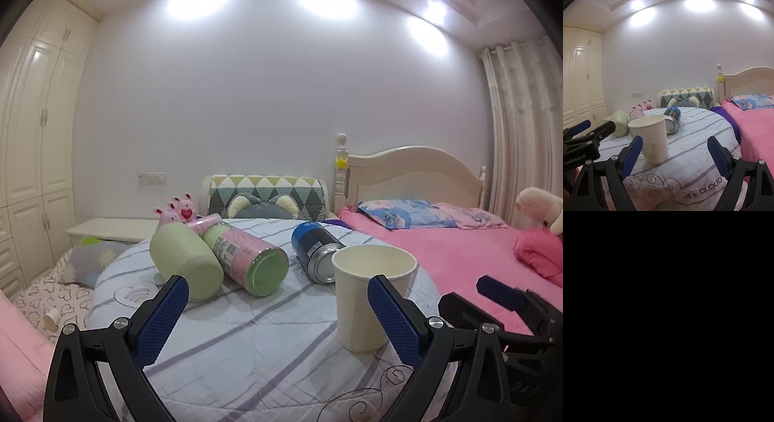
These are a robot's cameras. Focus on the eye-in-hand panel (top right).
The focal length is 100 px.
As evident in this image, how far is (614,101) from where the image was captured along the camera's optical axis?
1.796m

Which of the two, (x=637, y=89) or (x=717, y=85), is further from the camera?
(x=637, y=89)

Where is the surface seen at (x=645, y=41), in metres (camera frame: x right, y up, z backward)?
(-0.376, 1.015, -1.330)

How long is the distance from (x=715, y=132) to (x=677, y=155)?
0.133m

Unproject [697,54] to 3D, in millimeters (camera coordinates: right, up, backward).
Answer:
(369, 687, -1185)

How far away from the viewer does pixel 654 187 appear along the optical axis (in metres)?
0.122

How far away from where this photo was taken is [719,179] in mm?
130

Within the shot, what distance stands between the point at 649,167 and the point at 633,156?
10.3cm

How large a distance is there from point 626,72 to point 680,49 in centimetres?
96.3

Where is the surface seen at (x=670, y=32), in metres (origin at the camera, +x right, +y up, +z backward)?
(0.015, 1.083, -1.191)

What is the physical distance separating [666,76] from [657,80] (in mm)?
154

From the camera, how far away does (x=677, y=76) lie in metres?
1.341

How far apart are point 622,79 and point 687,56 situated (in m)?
1.159

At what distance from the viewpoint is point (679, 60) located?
127.5 cm

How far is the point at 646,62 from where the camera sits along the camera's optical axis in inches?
55.72

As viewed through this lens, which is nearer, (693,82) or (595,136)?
(595,136)

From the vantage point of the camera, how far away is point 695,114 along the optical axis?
44.7 cm

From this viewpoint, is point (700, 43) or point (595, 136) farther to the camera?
point (700, 43)

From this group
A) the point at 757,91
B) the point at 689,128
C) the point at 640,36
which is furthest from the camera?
the point at 640,36

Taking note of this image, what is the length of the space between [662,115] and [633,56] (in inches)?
63.25

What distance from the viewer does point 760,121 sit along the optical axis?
49.2cm

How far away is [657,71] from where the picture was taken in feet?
4.591

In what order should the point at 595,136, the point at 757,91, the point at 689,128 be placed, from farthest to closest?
the point at 757,91 > the point at 689,128 > the point at 595,136
